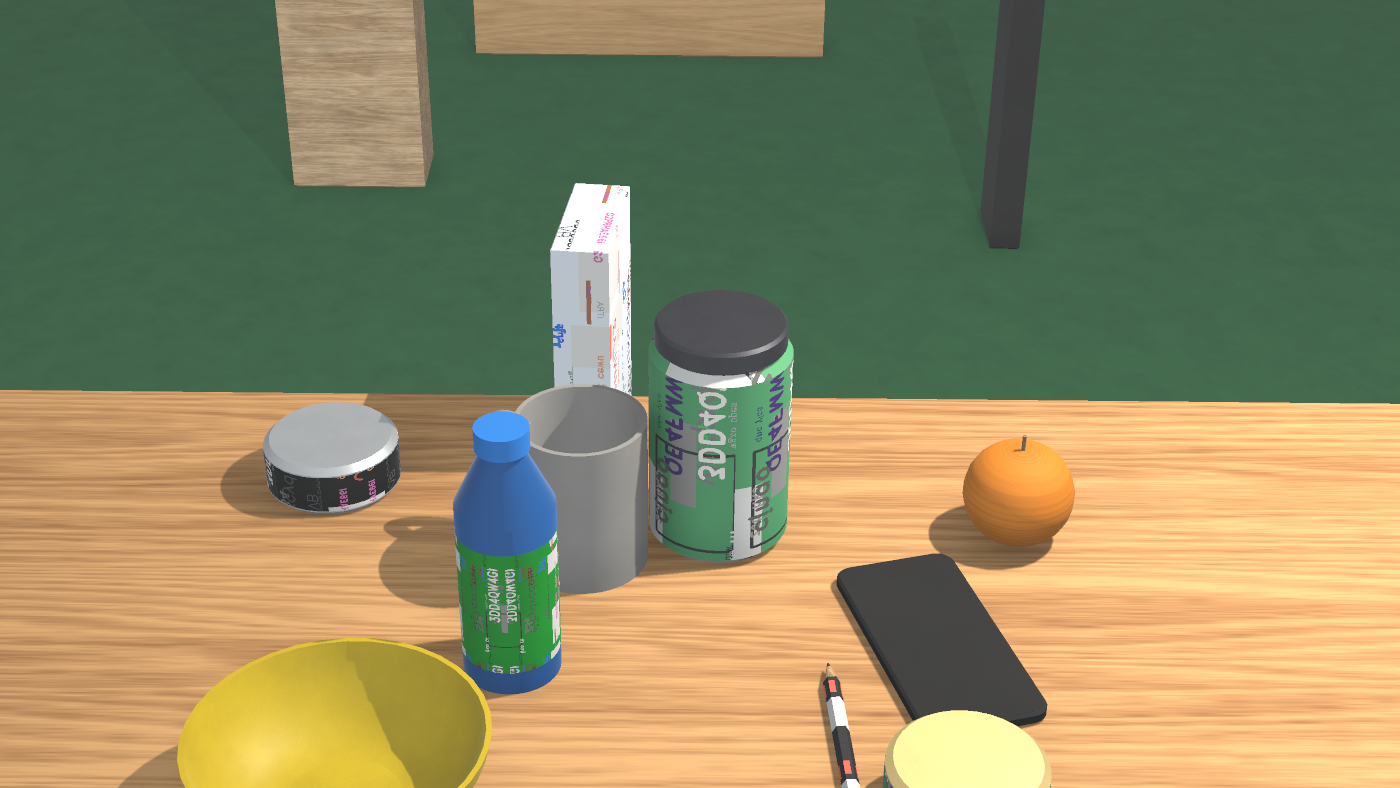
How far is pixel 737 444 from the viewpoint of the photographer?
46.75 inches

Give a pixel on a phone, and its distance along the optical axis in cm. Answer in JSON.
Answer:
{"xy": [938, 640], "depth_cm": 116.4}

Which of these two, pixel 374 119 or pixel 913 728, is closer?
pixel 913 728

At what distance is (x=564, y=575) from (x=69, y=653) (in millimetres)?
285

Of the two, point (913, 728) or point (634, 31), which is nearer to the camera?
point (913, 728)

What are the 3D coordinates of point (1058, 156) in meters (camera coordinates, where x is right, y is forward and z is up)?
(0.695, 3.945, 0.460)

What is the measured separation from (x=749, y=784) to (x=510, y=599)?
0.162 m

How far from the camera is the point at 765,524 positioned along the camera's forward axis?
1.229 m

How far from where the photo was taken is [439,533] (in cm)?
126.2

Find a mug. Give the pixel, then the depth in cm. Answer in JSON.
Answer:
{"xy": [593, 481], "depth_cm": 117.0}

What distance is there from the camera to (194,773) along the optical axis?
1.023m

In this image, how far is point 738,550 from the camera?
4.030 feet

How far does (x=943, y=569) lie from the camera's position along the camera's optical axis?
122.2cm

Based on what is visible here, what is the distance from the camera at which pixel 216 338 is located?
10.883 ft

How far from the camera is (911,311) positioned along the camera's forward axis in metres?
3.417

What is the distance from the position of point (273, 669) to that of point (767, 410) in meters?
0.316

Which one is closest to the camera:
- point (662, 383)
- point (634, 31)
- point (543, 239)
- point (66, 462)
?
point (662, 383)

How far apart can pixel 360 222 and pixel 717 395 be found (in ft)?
8.535

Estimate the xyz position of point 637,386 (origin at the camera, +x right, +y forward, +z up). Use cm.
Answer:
(-9.8, 320.3, 1.2)
